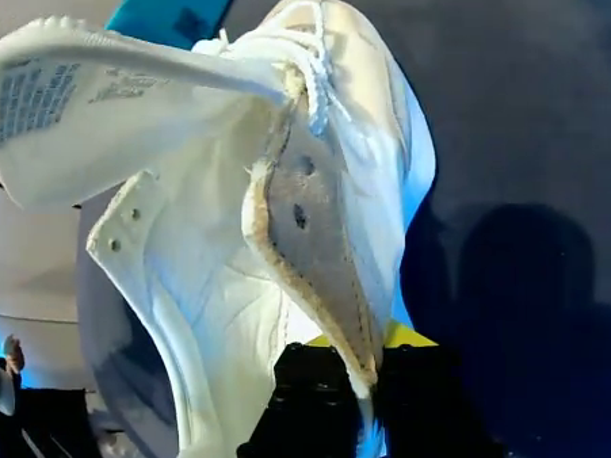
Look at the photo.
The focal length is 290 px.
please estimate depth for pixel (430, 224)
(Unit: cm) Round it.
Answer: 14 centimeters
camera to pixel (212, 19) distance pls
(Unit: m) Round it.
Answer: 0.30 meters
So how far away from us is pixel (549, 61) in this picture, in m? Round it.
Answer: 0.10 meters
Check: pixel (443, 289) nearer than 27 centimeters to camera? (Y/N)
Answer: Y
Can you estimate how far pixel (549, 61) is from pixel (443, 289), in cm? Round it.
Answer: 15 centimeters
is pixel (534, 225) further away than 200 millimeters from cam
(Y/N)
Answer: N
